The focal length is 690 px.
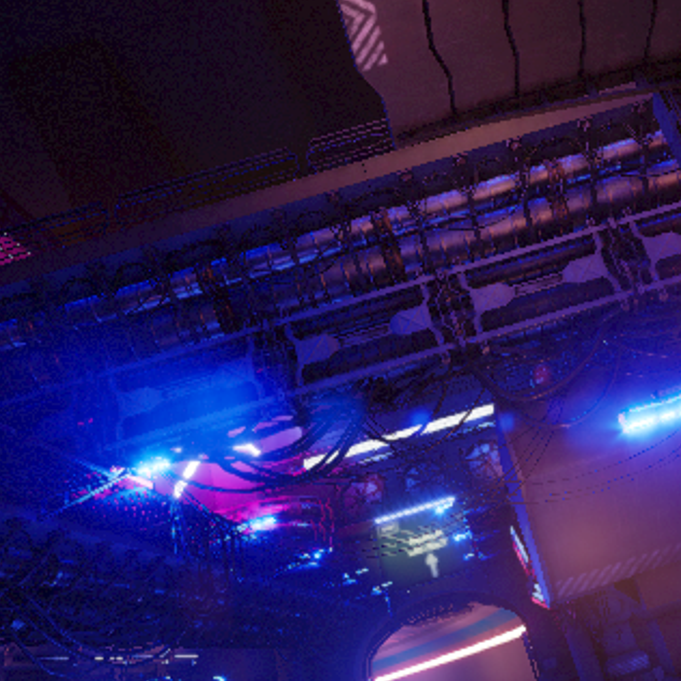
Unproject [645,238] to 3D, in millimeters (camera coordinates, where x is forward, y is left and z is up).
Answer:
(18321, -8483, 2829)

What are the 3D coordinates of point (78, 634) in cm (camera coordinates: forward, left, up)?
(2020, 715, -836)

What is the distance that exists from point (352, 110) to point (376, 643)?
49670 mm

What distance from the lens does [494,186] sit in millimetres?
19164

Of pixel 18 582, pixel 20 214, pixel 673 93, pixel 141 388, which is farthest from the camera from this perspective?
pixel 20 214

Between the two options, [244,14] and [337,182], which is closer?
[337,182]

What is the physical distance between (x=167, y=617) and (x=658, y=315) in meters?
19.8

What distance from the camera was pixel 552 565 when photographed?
20598 mm

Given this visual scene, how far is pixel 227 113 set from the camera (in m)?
81.7

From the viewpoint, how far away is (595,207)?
19.2 meters

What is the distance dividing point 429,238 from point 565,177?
4142 millimetres

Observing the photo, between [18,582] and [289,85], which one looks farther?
[289,85]

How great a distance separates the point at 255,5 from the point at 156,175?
18.6 meters

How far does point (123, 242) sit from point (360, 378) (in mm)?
7078

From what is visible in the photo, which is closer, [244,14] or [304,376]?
[304,376]

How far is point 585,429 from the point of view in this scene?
19.8 metres

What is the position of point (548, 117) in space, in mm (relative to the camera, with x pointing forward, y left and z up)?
(18402, -5627, 5855)

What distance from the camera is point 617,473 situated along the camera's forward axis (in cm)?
1952

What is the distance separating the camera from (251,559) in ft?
90.3

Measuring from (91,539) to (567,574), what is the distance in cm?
1404

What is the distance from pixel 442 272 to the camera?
758 inches

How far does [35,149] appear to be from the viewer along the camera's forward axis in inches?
3239

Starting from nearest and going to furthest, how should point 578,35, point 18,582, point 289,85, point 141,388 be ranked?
point 578,35
point 18,582
point 141,388
point 289,85
